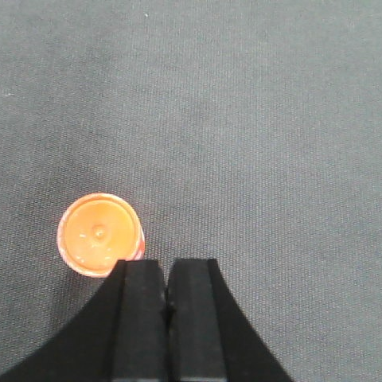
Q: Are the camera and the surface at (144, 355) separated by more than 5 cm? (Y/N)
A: Y
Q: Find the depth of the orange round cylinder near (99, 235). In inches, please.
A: 8.3 in
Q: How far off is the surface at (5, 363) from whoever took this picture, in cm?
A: 26.1 cm
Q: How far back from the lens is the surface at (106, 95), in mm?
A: 313 mm
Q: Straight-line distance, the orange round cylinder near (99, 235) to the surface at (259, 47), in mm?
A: 218 mm
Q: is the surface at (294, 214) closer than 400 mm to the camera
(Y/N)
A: Y
